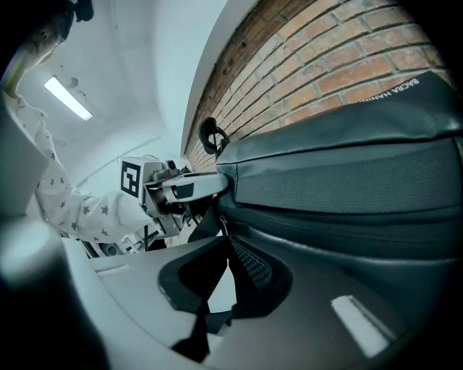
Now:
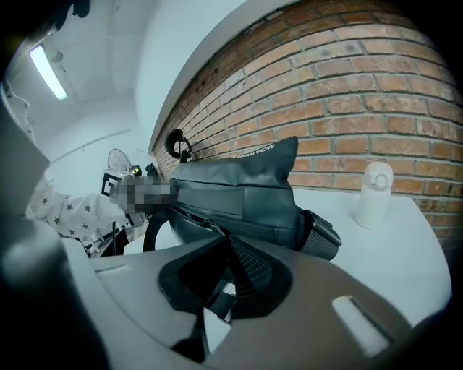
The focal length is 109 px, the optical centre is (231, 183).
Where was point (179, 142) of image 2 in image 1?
[213, 135]
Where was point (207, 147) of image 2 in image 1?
[247, 134]
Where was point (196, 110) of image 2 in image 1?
[227, 95]
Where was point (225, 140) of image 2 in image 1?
[271, 120]
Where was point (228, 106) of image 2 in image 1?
[269, 78]
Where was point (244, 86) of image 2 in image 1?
[285, 50]
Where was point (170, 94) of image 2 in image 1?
[195, 84]
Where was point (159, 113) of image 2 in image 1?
[186, 109]
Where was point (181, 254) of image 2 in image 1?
on the gripper
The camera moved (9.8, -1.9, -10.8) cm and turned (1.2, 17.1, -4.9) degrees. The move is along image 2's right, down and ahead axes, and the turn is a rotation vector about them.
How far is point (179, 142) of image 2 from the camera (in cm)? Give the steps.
In image 1: (213, 135)
Lens distortion: too large to triangulate
Depth ≈ 69.0 cm
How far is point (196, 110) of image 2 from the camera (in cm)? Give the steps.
In image 1: (227, 95)
Lens distortion: too large to triangulate
Depth ≈ 62.5 cm
